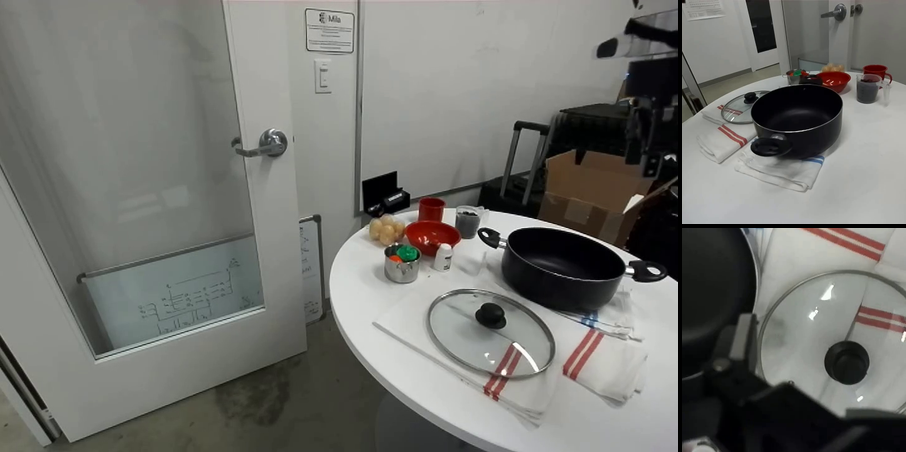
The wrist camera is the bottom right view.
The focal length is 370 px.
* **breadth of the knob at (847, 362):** 2 inches
